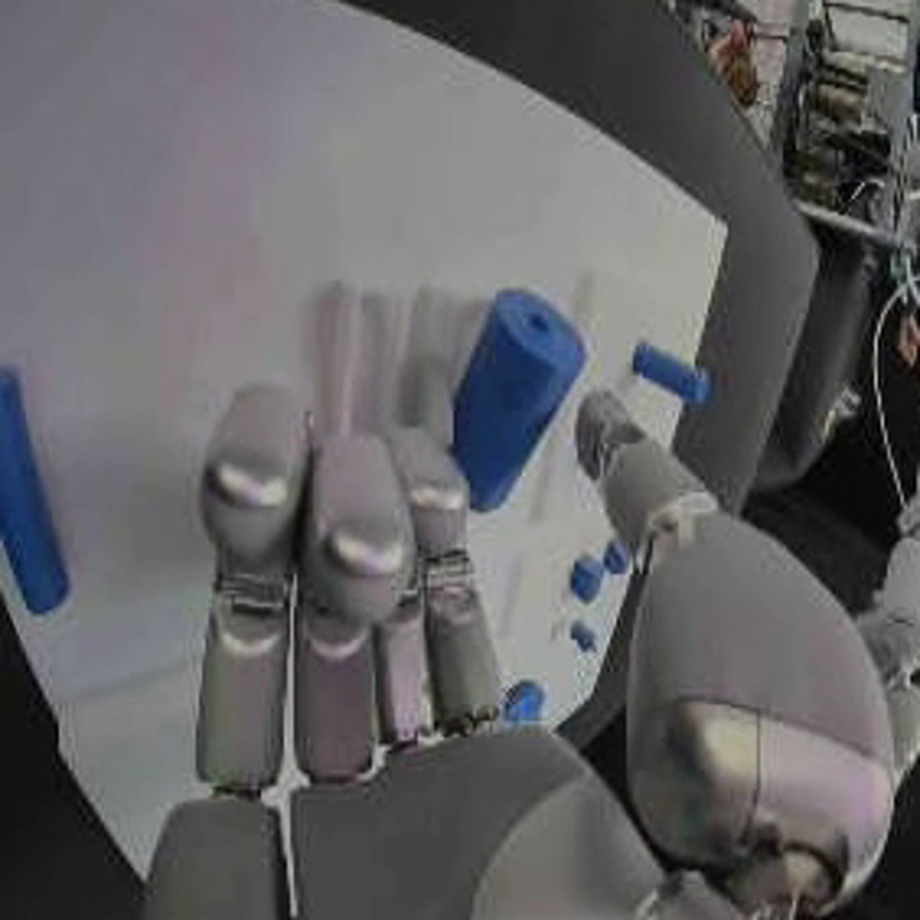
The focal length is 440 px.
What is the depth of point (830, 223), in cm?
91.5
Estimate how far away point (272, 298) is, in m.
0.109
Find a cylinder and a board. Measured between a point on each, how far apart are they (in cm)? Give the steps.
Cylinder: at (517, 389), depth ≈ 13.6 cm
Board: at (197, 154), depth ≈ 8.1 cm
Difference across the image ≈ 9.1 cm
Depth difference = 13.6 - 8.1 = 5.5 cm
Distance = √(difference across the image² + depth difference²) = √(9.1² + 5.5²) = 10.6 cm
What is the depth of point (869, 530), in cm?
240.7
